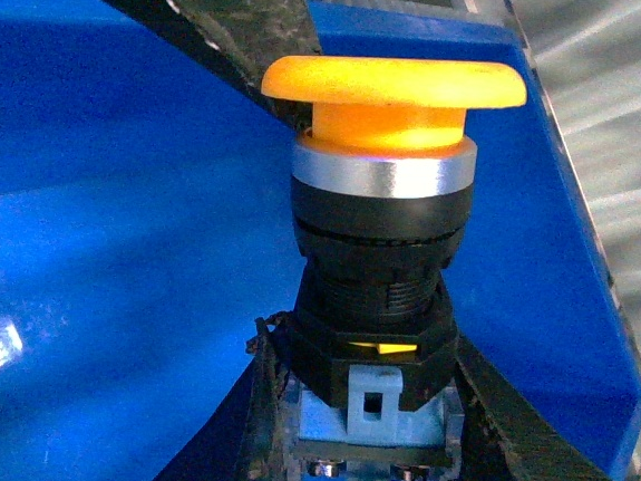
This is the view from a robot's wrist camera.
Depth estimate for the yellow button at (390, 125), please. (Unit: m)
0.062 m
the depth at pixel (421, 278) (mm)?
70 mm
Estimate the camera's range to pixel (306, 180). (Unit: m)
0.068 m
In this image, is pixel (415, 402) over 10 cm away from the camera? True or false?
False
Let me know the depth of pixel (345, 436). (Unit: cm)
7.5 cm
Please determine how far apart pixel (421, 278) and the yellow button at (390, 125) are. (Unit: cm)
2.4 cm
